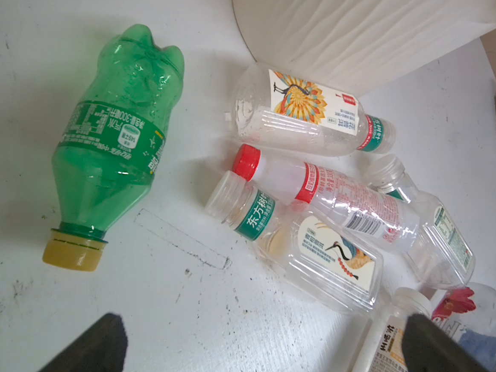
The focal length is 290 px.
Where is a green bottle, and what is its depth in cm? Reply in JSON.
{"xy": [108, 151], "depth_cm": 17.4}
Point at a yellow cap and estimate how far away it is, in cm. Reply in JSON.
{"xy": [71, 252], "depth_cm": 16.7}
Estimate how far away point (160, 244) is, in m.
0.232
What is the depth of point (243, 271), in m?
0.261
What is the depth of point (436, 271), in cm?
34.0
